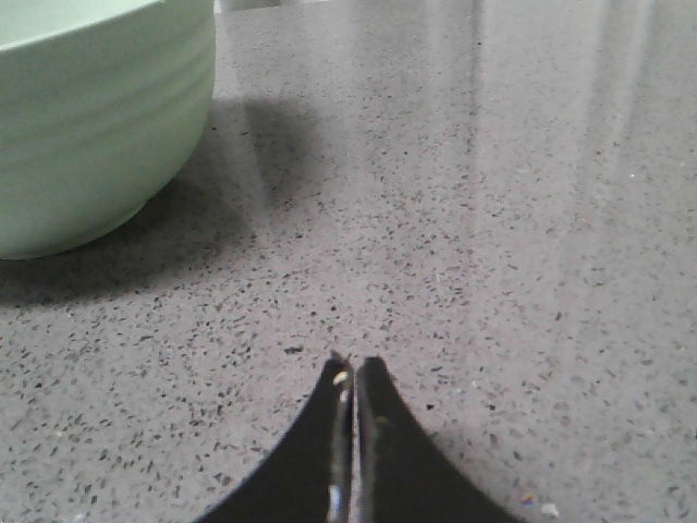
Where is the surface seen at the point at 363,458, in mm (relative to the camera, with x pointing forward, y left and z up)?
(83, -2, -32)

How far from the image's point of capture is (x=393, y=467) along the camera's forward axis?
0.071 metres

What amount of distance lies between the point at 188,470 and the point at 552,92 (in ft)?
0.954

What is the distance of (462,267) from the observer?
8.17 inches

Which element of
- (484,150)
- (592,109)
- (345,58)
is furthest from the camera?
(345,58)

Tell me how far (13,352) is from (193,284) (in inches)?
2.58

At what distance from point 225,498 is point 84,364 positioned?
143 millimetres

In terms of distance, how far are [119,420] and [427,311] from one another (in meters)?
0.106

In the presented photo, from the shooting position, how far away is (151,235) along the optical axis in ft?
0.799

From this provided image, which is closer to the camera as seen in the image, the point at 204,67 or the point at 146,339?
the point at 146,339

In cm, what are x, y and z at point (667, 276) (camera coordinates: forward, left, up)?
(19.4, -11.3, -0.9)

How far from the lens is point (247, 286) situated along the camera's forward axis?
0.690ft

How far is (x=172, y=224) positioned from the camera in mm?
250

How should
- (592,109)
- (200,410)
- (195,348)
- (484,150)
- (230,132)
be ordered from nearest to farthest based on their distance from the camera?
(200,410) → (195,348) → (484,150) → (592,109) → (230,132)

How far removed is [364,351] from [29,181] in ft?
0.404

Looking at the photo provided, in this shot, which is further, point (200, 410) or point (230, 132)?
point (230, 132)

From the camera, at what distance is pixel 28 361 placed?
189 mm

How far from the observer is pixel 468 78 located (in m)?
0.358

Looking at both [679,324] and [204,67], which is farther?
[204,67]

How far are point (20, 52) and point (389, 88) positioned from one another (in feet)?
0.805

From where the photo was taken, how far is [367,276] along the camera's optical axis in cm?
20.9

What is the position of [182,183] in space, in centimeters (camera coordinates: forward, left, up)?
(28.1, 8.9, 3.5)

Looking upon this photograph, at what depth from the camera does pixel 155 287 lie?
214 millimetres
